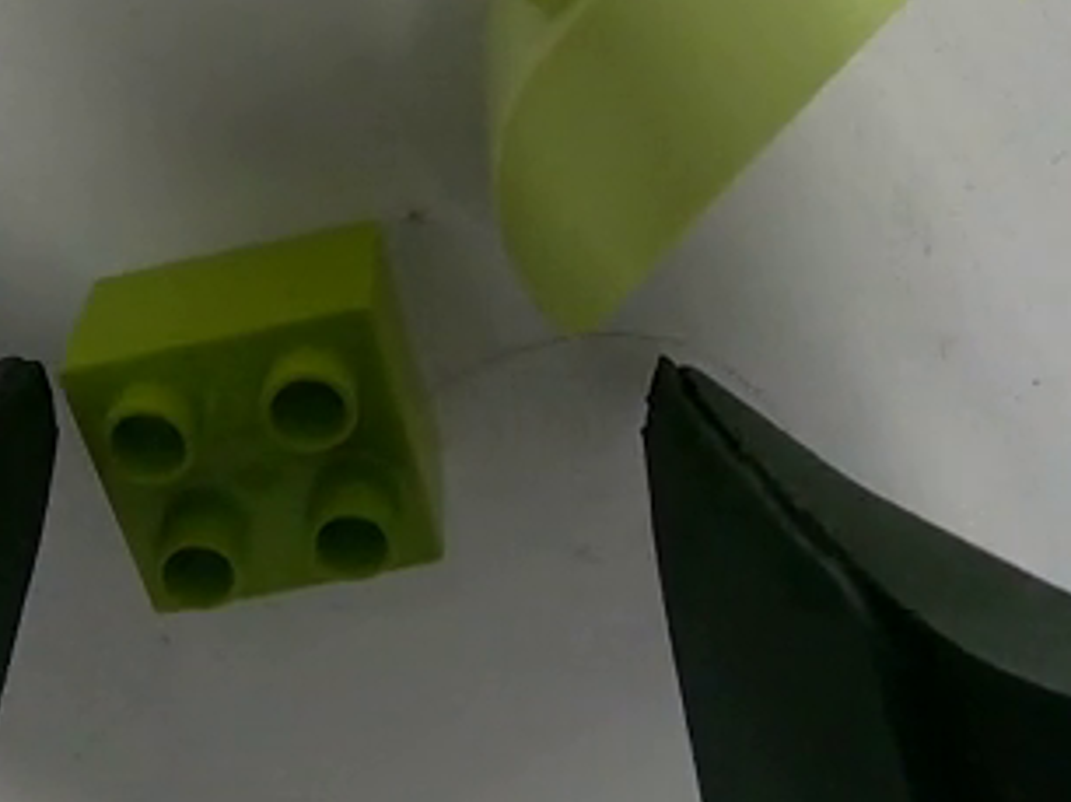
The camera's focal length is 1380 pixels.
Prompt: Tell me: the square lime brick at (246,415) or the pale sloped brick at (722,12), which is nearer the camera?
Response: the pale sloped brick

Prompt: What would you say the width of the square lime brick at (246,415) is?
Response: 3.2 centimeters

